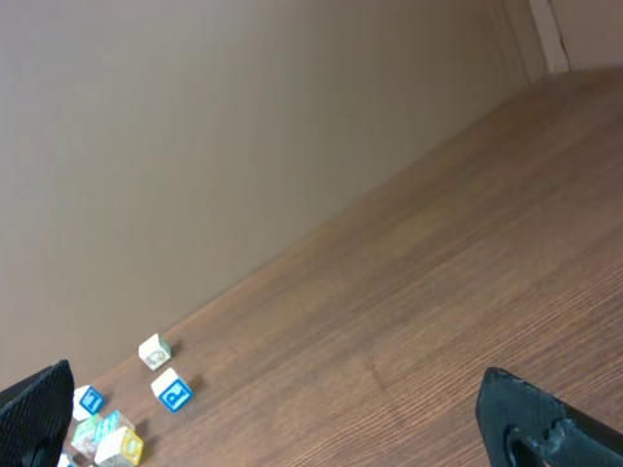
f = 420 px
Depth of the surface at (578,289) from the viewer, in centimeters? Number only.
31.9

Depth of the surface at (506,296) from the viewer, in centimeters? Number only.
34.8

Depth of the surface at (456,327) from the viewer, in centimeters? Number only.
34.7

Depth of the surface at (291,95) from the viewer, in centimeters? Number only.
58.4

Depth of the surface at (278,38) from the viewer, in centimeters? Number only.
55.9

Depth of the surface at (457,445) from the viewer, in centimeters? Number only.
26.7

